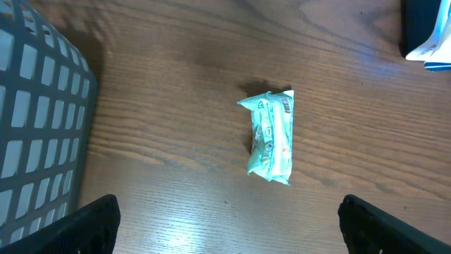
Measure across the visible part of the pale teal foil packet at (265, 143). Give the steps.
Actual size ≈ 10.5 cm
Endpoints: (265, 93), (265, 178)
Size in pixels = 178 - 93 = 85 px
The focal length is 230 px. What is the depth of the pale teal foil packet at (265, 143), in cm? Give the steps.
Depth = focal length × actual size / size in pixels = 230 × 10.5 / 85 = 28.4 cm
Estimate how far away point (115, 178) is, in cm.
30.8
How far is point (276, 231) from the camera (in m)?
0.316
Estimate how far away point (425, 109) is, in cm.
33.7
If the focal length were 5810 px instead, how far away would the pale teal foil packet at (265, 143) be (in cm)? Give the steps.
Depth = focal length × actual size / size in pixels = 5810 × 10.5 / 85 = 717.7 cm
